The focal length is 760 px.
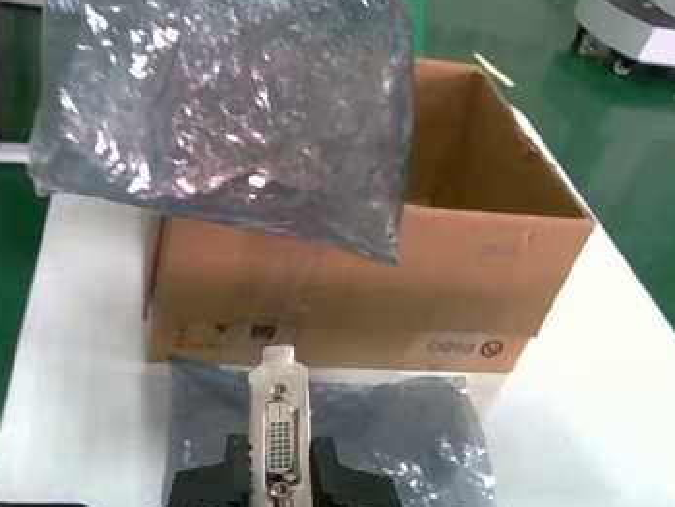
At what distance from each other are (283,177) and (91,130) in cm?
10.1

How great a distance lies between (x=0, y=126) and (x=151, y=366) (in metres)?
1.610

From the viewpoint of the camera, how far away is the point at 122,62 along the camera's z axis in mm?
302

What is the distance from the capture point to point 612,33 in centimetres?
320.2

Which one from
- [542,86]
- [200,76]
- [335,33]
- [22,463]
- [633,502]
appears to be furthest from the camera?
[542,86]

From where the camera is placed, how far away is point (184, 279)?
52.6 cm

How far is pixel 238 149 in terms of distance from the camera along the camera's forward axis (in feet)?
1.124

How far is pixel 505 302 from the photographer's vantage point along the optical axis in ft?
1.997

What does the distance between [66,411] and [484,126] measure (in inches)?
17.55

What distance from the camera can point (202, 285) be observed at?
1.750 feet

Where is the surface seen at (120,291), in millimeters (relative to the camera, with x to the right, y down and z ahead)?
(-183, 32, 630)

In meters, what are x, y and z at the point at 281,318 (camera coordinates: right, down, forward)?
(-0.043, 0.048, 0.572)

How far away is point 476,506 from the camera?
54.0 cm

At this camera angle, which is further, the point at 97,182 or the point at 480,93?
the point at 480,93

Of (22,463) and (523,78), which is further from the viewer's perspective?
(523,78)

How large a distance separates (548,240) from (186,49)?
1.103 ft

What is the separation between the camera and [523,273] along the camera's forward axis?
23.19 inches

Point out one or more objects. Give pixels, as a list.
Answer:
- bracket (277,475)
